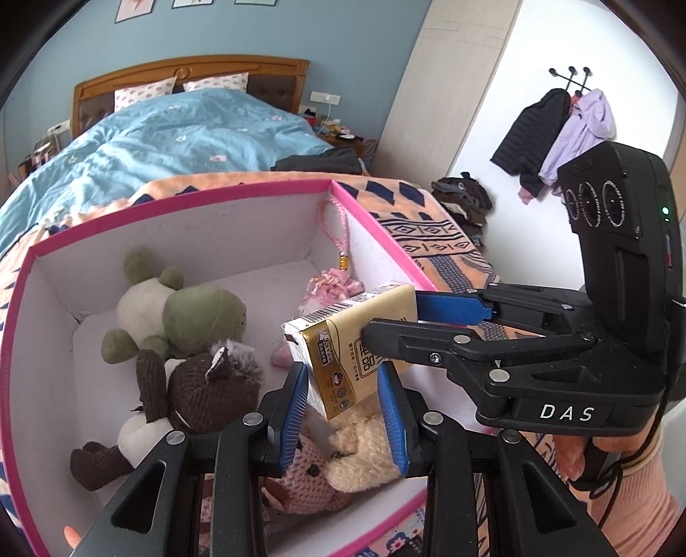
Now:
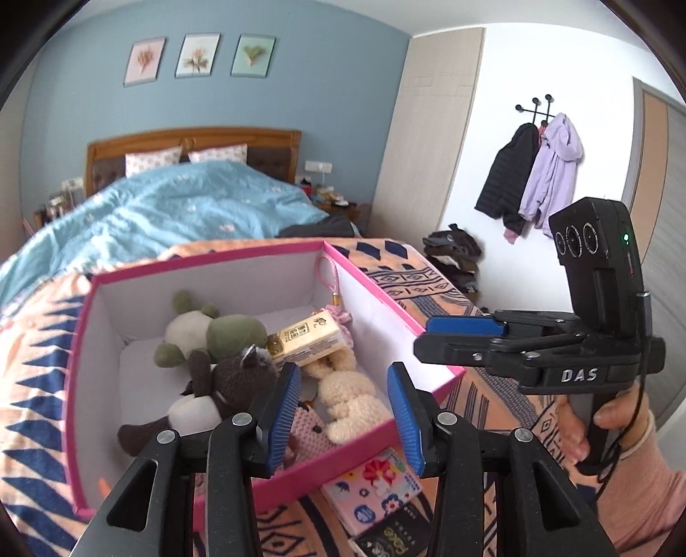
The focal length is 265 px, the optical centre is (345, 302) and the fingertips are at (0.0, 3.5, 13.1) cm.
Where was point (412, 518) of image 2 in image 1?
[417, 553]
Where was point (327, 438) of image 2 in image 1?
[327, 484]
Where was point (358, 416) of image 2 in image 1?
[371, 456]
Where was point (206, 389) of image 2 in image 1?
[161, 409]
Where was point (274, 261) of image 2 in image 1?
[268, 202]
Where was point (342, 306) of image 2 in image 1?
[351, 271]
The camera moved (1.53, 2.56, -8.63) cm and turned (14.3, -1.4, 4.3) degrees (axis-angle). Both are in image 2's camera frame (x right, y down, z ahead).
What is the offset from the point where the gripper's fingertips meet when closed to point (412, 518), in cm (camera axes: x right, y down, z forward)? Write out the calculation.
Same point in image 1: (417, 553)
Lens distortion: too large to triangulate
Depth ≈ 15.9 cm
Right of the camera ≈ 5.5 cm
Down from the camera ≈ 17.8 cm
Offset = (right, down, depth) − fingertips = (5.5, 17.8, 15.9) − (0.0, 3.5, 13.1) = (5.5, 14.3, 2.8) cm
Is that point where the fingertips would close? no
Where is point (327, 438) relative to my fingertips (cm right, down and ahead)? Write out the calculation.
Same point in image 1: (327, 484)
Lens distortion: too large to triangulate
Depth ≈ 18.5 cm
Right of the camera ≈ -1.3 cm
Down from the camera ≈ 10.5 cm
Offset = (right, down, depth) − fingertips = (-1.3, 10.5, 18.5) − (0.0, 3.5, 13.1) = (-1.3, 7.0, 5.4) cm
Is that point where the fingertips would close? no
